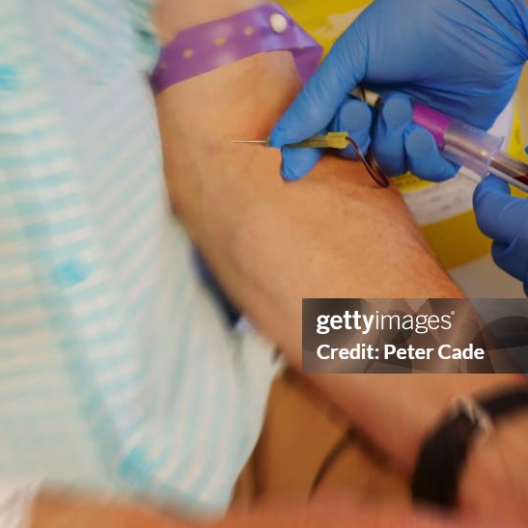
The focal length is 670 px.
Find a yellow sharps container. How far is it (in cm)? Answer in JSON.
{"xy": [336, 9], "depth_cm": 48.8}
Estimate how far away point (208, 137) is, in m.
0.373
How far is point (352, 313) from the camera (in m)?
0.345
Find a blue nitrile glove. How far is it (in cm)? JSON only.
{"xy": [423, 58], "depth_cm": 37.1}
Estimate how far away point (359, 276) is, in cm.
34.7
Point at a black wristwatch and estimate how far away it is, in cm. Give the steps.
Pixel: (461, 438)
Opposite edges: (411, 496), (526, 386)
Apparent size = √((526 - 411)² + (496 - 386)²) = 159 px
Physical size ≈ 7.5 cm
Distance = focal length · physical size / apparent size = 670 · 7.5 / 159 = 31.6 cm
